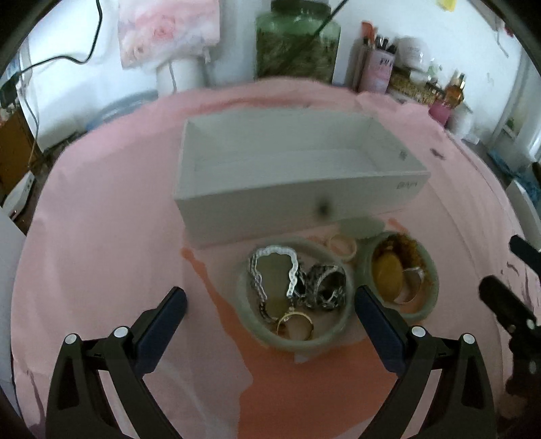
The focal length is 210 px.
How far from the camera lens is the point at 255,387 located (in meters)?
0.085

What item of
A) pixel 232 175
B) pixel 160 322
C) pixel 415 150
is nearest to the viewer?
pixel 160 322

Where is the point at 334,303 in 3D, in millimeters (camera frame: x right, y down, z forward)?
(35, 41, 105)

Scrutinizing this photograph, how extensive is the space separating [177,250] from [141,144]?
0.158 meters

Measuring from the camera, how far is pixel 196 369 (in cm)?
8.8

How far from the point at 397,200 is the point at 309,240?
0.086 metres

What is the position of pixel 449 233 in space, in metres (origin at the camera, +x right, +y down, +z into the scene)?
(0.177, 0.004, 0.150)

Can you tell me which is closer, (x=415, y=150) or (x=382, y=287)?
(x=382, y=287)

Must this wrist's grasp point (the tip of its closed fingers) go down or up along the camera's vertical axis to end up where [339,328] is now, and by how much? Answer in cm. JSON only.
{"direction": "down", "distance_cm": 1.8}

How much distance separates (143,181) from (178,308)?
0.128 metres

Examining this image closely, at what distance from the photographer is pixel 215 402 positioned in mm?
78

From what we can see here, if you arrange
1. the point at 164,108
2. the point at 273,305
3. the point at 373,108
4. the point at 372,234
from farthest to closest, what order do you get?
1. the point at 373,108
2. the point at 164,108
3. the point at 372,234
4. the point at 273,305

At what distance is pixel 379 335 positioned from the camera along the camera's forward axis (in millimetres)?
75

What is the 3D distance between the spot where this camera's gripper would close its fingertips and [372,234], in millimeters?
83

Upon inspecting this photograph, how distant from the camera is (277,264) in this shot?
0.355 ft

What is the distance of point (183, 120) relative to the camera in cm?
20.6

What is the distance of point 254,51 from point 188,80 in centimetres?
13.4

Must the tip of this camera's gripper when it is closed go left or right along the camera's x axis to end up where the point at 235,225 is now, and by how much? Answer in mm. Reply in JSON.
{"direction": "left", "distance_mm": 20}

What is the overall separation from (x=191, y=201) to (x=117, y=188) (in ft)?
0.414

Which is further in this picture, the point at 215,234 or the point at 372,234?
the point at 372,234

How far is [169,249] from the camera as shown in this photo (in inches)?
5.01

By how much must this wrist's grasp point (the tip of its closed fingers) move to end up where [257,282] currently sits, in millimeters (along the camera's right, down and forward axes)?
(-7, -7, -26)

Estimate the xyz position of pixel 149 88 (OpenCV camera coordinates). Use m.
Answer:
(-0.218, -0.253, 0.260)

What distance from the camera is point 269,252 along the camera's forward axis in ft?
0.350

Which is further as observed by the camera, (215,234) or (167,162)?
(167,162)

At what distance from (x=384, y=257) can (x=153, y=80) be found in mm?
417

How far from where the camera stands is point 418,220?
156 mm
